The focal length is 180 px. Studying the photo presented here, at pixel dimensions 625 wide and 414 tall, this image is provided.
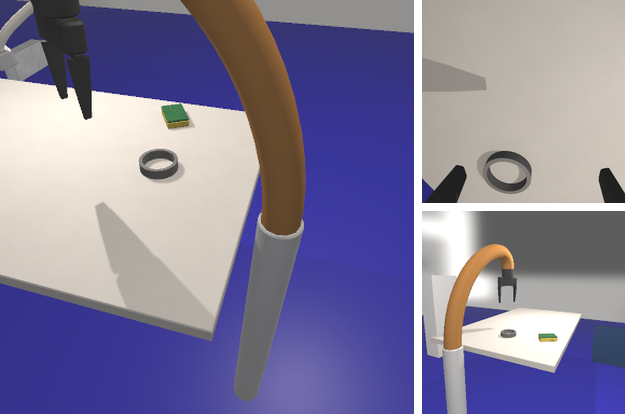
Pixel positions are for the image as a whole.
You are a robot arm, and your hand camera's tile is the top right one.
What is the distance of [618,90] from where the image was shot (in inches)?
10.62

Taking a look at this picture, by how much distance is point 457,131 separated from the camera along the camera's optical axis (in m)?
0.323

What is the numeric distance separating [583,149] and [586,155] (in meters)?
0.015

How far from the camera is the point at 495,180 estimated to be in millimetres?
339

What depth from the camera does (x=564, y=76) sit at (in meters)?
0.273

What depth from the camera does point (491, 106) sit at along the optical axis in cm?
30.0

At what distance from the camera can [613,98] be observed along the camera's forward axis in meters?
0.275

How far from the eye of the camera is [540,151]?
12.49 inches

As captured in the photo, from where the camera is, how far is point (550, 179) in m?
0.335

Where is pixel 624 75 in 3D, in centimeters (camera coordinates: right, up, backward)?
(16.8, 4.2, -26.1)

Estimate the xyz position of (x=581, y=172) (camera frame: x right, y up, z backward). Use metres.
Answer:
(0.113, -0.144, -0.324)

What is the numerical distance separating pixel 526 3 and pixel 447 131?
27.2 cm

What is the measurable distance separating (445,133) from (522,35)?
23.4cm

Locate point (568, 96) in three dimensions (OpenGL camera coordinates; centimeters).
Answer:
(7.3, 0.8, -28.2)

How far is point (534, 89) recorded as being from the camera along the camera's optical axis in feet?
0.932
